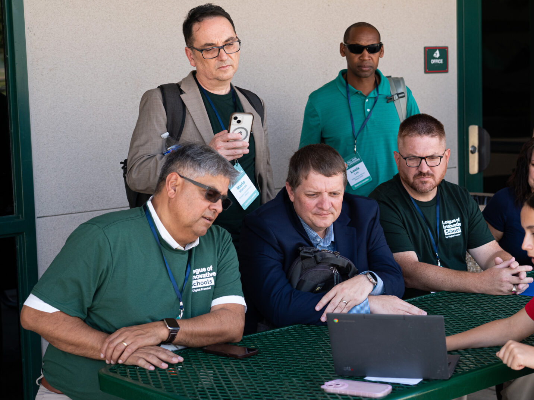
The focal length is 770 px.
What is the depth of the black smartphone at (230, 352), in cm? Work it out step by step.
Opposite edges: (205, 346), (255, 354)
True size across the line of sight ≈ 14.2 cm
Size in pixels = √((255 − 205)² + (354 − 346)²) = 51 px
Depth = focal length × true size / size in pixels = 770 × 14.2 / 51 = 214.4 cm
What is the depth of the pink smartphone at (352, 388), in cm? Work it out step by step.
Opposite edges: (323, 384), (390, 392)
True size across the line of sight ≈ 15.9 cm
Size in pixels = √((390 − 323)² + (392 − 384)²) = 67 px
Depth = focal length × true size / size in pixels = 770 × 15.9 / 67 = 182.7 cm
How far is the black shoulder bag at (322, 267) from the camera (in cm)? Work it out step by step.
Opposite edges: (293, 261), (357, 274)
True size across the line of sight ≈ 22.6 cm
Size in pixels = √((357 − 293)² + (274 − 261)²) = 65 px
Depth = focal length × true size / size in pixels = 770 × 22.6 / 65 = 267.7 cm
